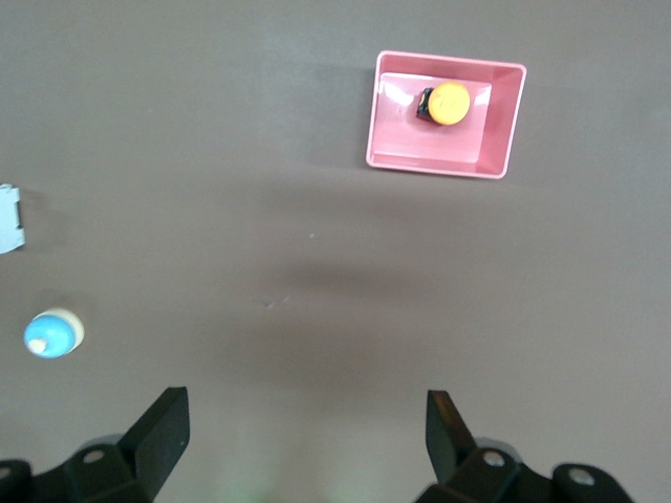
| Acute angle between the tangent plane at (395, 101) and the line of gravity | 88° |
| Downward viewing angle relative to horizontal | 73° |
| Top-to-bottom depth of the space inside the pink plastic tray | 6.5cm |
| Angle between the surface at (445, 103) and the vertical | 88° |
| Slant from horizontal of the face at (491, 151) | 84° |
